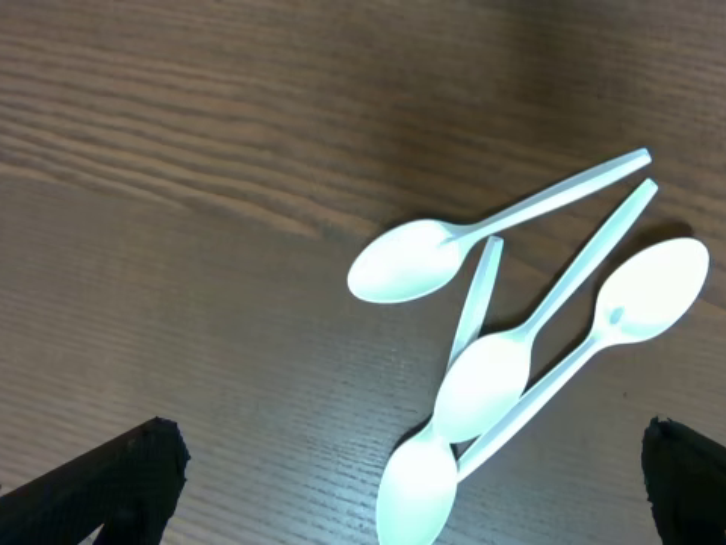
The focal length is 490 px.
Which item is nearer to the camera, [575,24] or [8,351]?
[575,24]

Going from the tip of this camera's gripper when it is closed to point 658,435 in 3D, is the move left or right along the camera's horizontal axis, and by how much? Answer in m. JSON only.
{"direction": "right", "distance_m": 0.047}

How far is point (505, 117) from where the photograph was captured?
0.25 meters

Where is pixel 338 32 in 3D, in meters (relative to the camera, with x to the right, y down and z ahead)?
(-0.013, -0.132, 0.272)

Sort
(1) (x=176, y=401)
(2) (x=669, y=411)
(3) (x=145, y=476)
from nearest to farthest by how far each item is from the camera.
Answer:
(3) (x=145, y=476) → (2) (x=669, y=411) → (1) (x=176, y=401)

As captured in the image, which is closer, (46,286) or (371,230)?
(371,230)

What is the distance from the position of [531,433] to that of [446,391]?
0.05 m

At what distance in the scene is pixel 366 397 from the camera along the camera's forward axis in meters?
0.26

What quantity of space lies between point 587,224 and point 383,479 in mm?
166

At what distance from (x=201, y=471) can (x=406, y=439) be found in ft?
0.37

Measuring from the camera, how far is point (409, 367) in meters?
0.26

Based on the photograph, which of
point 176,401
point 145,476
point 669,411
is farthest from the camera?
point 176,401

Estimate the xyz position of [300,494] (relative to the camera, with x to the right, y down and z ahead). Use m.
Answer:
(-0.032, 0.117, 0.262)

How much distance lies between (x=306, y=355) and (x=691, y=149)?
0.23 metres

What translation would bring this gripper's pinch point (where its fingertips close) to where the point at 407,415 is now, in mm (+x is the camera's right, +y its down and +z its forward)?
(16, 40, 160)

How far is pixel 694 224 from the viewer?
0.24m

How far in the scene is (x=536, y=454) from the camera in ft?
0.80

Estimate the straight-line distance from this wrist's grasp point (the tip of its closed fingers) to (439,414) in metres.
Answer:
0.15

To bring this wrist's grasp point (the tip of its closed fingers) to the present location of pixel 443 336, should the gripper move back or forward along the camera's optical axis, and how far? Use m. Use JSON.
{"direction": "forward", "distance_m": 0.159}

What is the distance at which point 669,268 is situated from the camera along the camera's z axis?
0.737 feet

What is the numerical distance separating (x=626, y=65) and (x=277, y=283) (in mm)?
218

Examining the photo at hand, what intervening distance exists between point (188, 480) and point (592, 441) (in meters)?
0.21

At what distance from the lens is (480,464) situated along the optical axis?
0.25 m

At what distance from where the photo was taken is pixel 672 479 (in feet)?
0.26

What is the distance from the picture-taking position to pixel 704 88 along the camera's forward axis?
9.39 inches

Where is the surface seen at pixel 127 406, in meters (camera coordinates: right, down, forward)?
(-0.128, 0.074, 0.280)

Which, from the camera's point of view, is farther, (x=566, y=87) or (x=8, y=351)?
(x=8, y=351)
